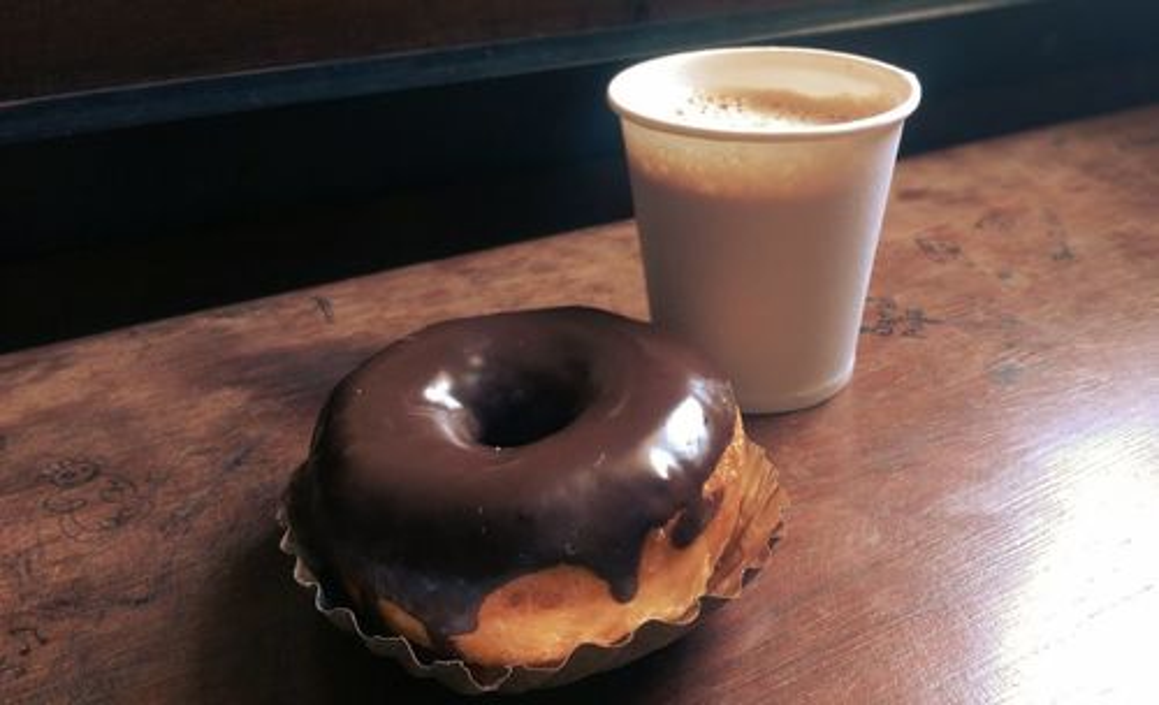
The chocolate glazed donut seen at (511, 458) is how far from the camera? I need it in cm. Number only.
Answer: 30.8
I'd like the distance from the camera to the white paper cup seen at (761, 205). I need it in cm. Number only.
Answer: 35.4
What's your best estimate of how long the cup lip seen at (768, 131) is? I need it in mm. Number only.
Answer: 74
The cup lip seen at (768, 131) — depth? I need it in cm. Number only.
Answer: 34.3
